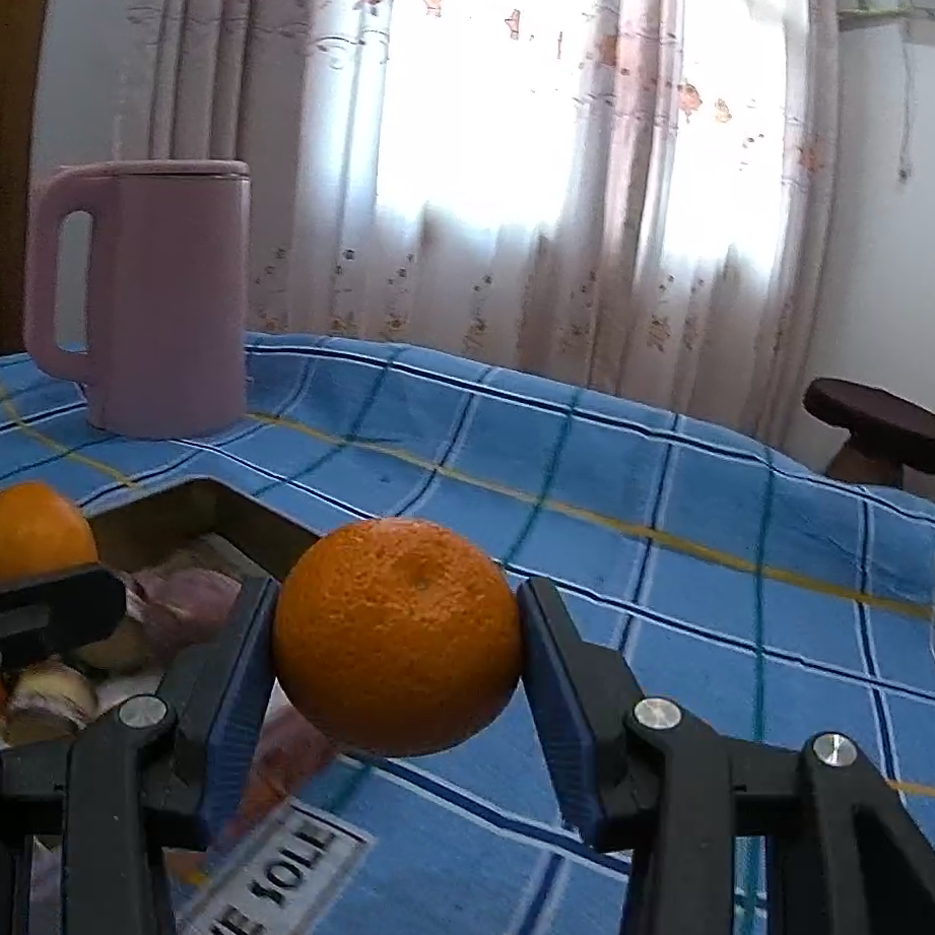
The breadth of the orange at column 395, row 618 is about 4 centimeters.
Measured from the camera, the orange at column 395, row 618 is 10 centimeters away.
